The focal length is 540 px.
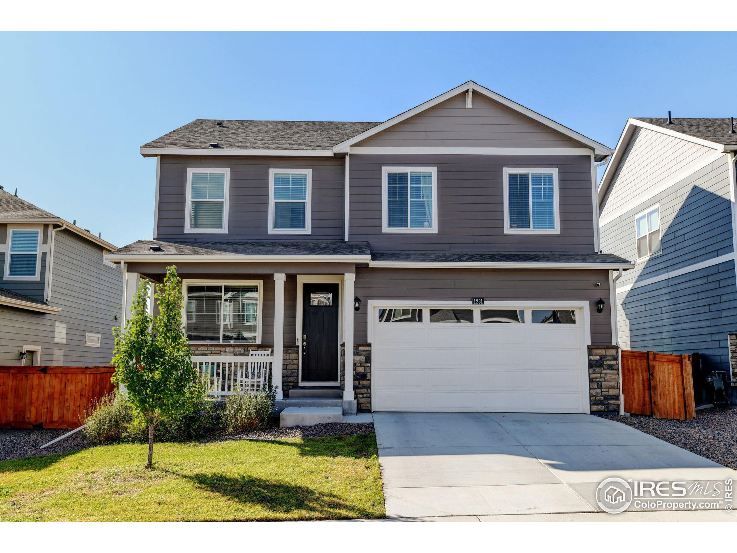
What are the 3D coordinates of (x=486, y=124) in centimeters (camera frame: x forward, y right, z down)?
(1167, 254, -326)

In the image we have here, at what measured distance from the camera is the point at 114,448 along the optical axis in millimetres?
7883

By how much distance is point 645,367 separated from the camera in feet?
36.0

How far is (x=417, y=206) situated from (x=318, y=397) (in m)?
4.40

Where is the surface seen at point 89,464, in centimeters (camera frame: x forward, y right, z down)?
(706, -363, 244)

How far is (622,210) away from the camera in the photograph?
54.0 feet

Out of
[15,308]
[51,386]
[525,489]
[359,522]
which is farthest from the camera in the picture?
[15,308]

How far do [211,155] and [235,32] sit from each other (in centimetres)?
529

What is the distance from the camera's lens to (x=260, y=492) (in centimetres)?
571

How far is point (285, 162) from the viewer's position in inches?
464

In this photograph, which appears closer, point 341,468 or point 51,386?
point 341,468

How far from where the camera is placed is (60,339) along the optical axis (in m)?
15.2

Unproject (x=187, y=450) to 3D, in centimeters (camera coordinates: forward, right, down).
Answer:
(766, -255, 245)

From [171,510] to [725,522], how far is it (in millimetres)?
5157

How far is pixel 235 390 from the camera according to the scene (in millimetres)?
9930

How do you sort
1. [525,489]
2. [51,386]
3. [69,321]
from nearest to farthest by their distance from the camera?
[525,489] → [51,386] → [69,321]

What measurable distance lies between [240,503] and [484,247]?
294 inches

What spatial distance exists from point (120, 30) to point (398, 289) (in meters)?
6.78

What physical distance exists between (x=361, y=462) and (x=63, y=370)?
6.82 metres

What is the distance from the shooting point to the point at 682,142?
44.0 feet

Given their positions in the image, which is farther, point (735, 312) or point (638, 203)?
point (638, 203)

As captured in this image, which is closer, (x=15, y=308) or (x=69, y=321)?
(x=15, y=308)

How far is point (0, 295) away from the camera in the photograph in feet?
40.7
